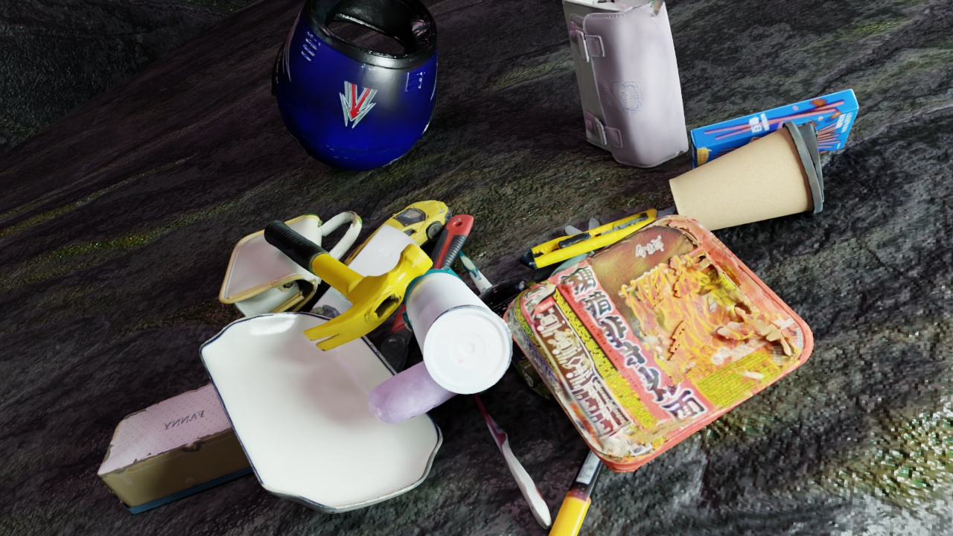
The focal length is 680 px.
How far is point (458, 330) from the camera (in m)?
0.568
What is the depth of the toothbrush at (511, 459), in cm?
56.7
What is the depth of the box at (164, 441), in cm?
66.4
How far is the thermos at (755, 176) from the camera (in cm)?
67.5
